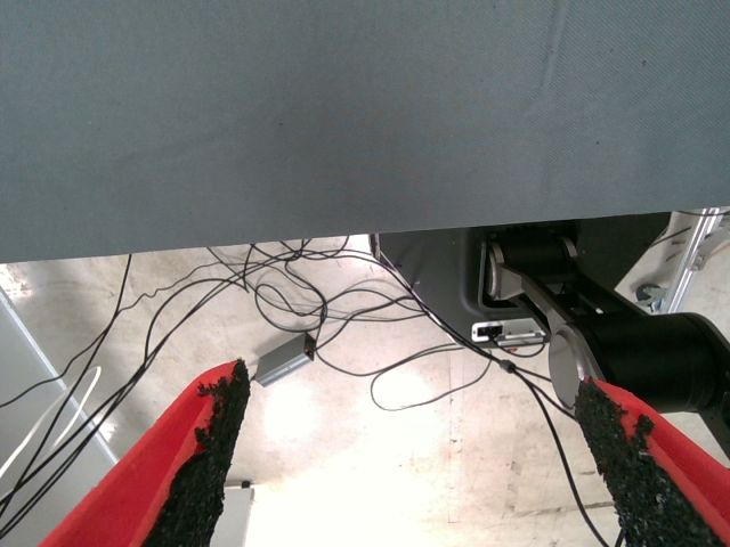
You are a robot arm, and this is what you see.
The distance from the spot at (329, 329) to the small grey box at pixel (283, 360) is 17.8 centimetres.
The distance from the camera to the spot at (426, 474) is 199.3 centimetres.
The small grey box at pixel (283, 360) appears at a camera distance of 144.5 centimetres.
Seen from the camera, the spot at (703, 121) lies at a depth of 22.2 centimetres.
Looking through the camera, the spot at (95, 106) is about 20.6 centimetres away.
